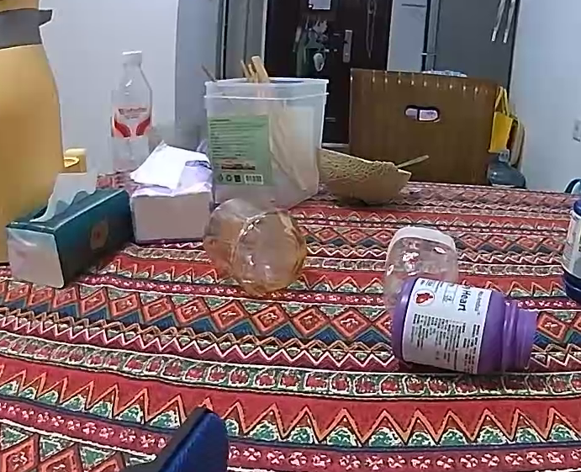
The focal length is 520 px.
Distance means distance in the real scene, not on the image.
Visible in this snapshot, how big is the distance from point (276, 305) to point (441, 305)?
0.561ft

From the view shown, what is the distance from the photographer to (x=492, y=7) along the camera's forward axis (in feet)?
9.271

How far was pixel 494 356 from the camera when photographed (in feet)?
1.057

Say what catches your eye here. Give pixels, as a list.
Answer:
- amber glass cup (256, 247)

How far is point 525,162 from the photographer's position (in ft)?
8.539

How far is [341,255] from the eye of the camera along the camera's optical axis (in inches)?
22.48

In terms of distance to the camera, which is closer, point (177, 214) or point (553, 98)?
point (177, 214)

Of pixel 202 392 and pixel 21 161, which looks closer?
pixel 202 392

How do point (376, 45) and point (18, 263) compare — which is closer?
point (18, 263)

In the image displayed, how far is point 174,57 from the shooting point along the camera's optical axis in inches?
107.84

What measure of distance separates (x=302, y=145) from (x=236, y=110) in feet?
0.346

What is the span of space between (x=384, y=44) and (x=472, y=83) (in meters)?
3.698

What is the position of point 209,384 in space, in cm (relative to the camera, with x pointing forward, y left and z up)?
(35.9, 6.1, -10.3)

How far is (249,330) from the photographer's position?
42.5 cm

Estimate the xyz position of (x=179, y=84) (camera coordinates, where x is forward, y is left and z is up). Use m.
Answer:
(2.899, 0.680, 0.867)

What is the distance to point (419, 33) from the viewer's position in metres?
4.571

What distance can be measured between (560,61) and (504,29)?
0.899 m

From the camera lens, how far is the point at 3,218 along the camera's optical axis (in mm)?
542
